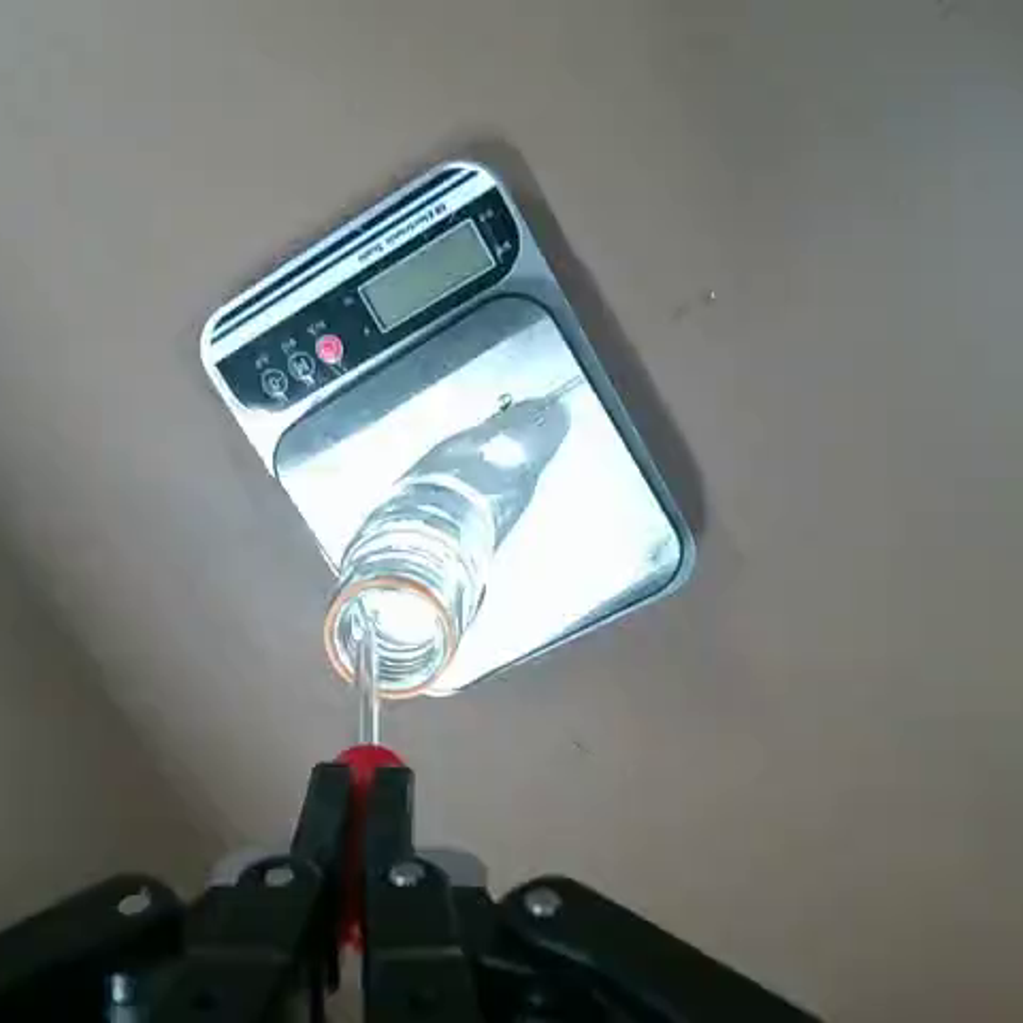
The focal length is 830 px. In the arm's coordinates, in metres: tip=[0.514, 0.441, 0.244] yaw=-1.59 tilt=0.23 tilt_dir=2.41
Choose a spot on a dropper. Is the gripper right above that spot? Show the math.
Dropper: at (359, 770)
Where the gripper would land: (430, 613)
Gap right in the image ≈ 0.001 m
Gap up in the image ≈ 0.013 m, after correcting for the viewing angle (in raw pixels, the point is below the landing spot)
Image right, in the arm's axes = (cos(yaw), sin(yaw)) = (cos(-1.59), sin(-1.59)) = (-0.019, -1.000)
Image up, in the arm's axes = (-sin(yaw), cos(yaw)) = (1.000, -0.019)
Move = gap right · image right + gap up · image up = 0.001 · (-0.019, -1.000) + 0.013 · (1.000, -0.019) = (0.013, -0.001) m
Target = tip + move = (0.514, 0.441) + (0.013, -0.001) = (0.527, 0.440) m
Length of the move = √(0.013² + (-0.001)²) = 0.013 m
Lined up (within 0.02 m)? 0.013 < 0.02, so yes
